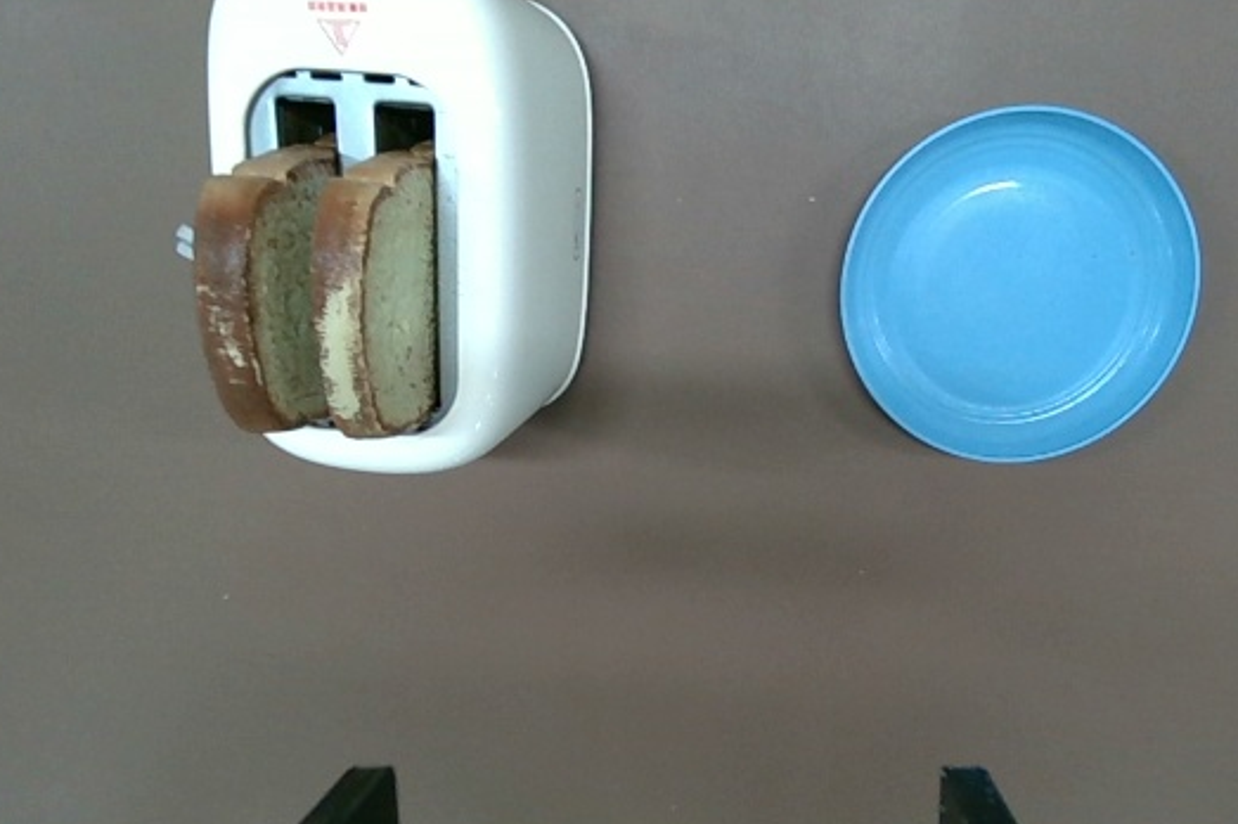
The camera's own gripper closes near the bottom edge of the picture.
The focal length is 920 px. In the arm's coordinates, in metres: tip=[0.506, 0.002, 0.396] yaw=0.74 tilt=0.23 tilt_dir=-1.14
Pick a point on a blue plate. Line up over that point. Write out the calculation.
Blue plate: at (1023, 256)
Going straight down, the gripper lands at: (757, 338)
Error right in the image ≈ 0.152 m
Error up in the image ≈ 0.047 m
Image right, in the arm's axes = (cos(yaw), sin(yaw)) = (cos(0.74), sin(0.74)) = (0.738, 0.674)
Image up, in the arm's axes = (-sin(yaw), cos(yaw)) = (-0.674, 0.738)
Move = error right × image right + error up × image up = 0.152 × (0.738, 0.674) + 0.047 × (-0.674, 0.738) = (0.080, 0.137) m
New position = tip + move = (0.506, 0.002) + (0.080, 0.137) = (0.586, 0.139) m
Length of the move = √(0.080² + 0.137²) = 0.159 m
Lined up before the move (within 0.02 m)? 0.159 ≥ 0.02, so no
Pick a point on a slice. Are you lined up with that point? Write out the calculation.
Slice: at (256, 214)
Going straight down, the gripper lands at: (757, 338)
Error right in the image ≈ -0.168 m
Error up in the image ≈ 0.091 m
Image right, in the arm's axes = (cos(yaw), sin(yaw)) = (cos(0.74), sin(0.74)) = (0.738, 0.674)
Image up, in the arm's axes = (-sin(yaw), cos(yaw)) = (-0.674, 0.738)
Move = error right × image right + error up × image up = -0.168 × (0.738, 0.674) + 0.091 × (-0.674, 0.738) = (-0.185, -0.046) m
New position = tip + move = (0.506, 0.002) + (-0.185, -0.046) = (0.321, -0.044) m
Length of the move = √((-0.185)² + (-0.046)²) = 0.191 m
Lined up (within 0.02 m)? 0.191 ≥ 0.02, so no
